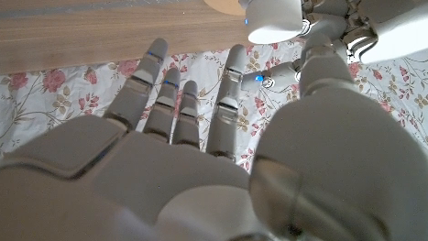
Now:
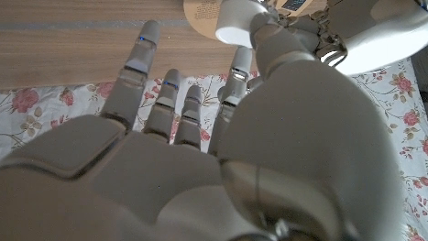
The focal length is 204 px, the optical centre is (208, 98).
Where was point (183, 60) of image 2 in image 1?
[199, 36]
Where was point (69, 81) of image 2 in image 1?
[91, 60]
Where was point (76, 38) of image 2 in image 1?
[92, 19]
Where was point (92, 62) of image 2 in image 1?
[110, 42]
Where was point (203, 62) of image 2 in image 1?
[219, 36]
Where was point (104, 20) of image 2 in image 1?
[118, 0]
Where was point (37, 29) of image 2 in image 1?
[55, 14]
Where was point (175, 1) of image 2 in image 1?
out of view
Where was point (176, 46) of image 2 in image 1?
[191, 21]
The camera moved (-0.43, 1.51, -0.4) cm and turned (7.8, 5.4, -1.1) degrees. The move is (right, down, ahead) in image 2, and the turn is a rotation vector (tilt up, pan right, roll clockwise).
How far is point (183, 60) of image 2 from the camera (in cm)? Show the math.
In image 1: (199, 36)
Lens distortion: small, but non-square pixels can throw off triangulation
Depth by eye ~ 55.2 cm
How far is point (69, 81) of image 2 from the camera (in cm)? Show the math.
In image 1: (91, 60)
Lens distortion: small
Corrected for the turn = (91, 60) rotated by (-7.8, -5.4, 1.1) degrees = (67, 84)
Parallax in y = 84 - 81 = 3 px, too small to triangulate
Depth by eye ~ 54.5 cm
